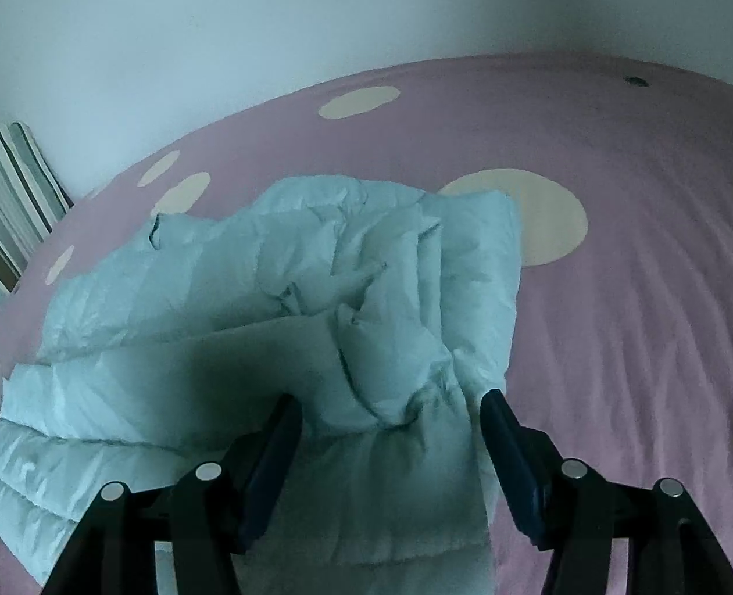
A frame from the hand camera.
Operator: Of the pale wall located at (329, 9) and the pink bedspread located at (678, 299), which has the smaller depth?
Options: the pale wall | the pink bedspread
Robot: the pink bedspread
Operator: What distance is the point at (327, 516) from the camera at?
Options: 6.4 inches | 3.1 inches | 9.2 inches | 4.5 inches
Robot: 4.5 inches
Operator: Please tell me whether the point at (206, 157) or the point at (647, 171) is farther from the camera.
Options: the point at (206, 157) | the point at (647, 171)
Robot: the point at (206, 157)
